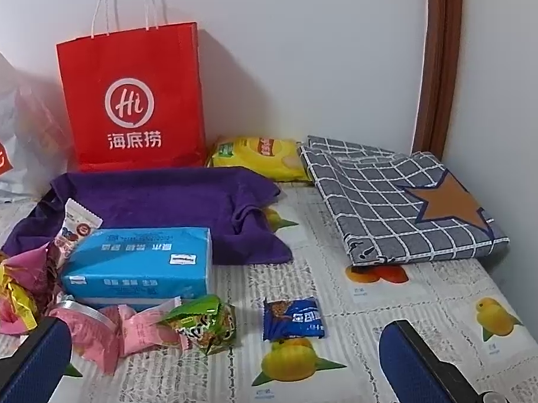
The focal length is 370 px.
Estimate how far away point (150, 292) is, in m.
0.359
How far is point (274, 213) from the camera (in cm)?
53.4
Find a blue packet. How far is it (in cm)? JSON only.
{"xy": [293, 317], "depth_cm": 35.0}
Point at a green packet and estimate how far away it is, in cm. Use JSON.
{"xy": [204, 323], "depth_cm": 31.4}
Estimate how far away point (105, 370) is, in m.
0.304
